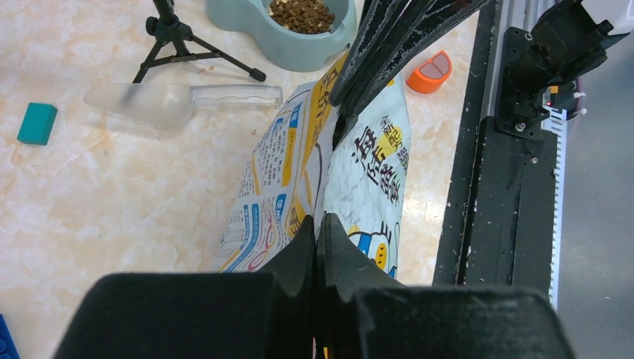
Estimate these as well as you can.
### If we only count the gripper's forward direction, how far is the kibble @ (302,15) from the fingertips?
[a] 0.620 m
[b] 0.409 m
b

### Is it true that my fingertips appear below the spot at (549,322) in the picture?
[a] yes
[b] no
b

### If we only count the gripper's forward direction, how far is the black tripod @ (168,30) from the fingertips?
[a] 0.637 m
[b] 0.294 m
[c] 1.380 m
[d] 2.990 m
b

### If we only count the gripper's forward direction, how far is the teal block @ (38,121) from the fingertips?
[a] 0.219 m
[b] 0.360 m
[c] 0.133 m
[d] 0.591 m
a

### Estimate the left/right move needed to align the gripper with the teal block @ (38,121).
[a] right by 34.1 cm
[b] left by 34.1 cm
b

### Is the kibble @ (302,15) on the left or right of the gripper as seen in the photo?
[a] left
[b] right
a

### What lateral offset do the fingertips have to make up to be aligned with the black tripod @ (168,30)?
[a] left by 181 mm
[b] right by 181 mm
a

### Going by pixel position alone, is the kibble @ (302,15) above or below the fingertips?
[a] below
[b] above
b

